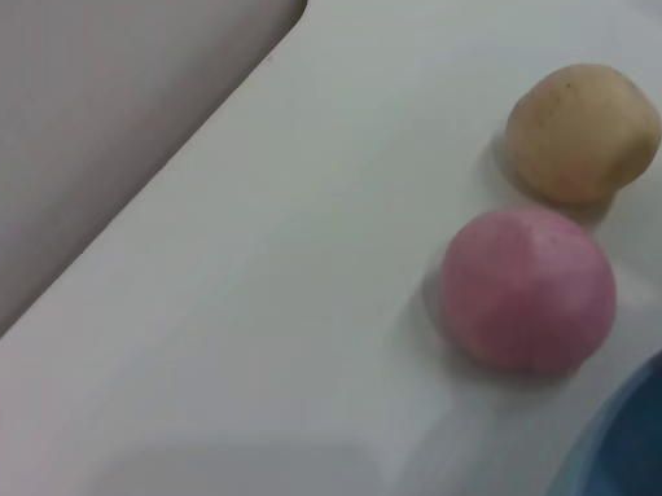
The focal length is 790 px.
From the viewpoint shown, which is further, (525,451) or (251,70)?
(251,70)

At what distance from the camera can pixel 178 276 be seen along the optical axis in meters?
0.345

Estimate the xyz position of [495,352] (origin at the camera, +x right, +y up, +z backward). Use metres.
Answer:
(0.060, -0.038, -0.290)

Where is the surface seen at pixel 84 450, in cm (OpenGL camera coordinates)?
(-9.4, -7.8, -30.5)

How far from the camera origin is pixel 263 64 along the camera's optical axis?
1.357 feet

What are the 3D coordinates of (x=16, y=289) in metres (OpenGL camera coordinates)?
(-0.147, -0.019, -0.369)

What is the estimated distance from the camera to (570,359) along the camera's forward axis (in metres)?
0.284

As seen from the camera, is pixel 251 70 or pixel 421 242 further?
pixel 251 70

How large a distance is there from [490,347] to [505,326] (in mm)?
12

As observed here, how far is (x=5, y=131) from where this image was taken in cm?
32.1

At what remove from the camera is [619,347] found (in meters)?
0.311

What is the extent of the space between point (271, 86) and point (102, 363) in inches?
6.51

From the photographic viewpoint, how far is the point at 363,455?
0.295 m

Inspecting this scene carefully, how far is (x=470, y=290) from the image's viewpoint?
291mm

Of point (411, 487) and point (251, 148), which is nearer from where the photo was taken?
point (411, 487)

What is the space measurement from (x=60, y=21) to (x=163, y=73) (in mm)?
74

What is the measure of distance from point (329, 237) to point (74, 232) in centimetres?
12.9

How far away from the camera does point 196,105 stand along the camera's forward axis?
0.422m

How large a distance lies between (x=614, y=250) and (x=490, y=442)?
0.333 feet

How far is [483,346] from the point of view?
292 mm

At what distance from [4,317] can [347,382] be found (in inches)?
6.74
